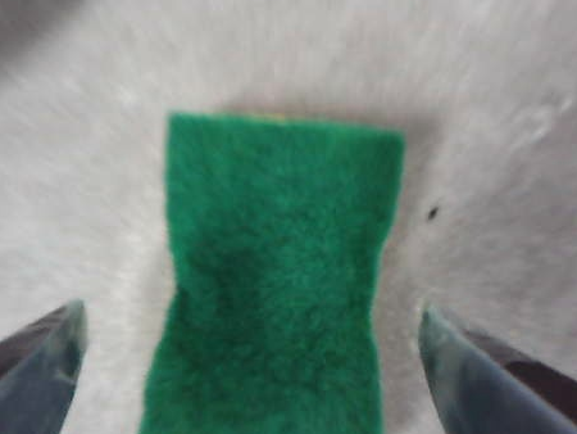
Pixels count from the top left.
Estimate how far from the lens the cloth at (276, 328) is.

approximately 162 mm

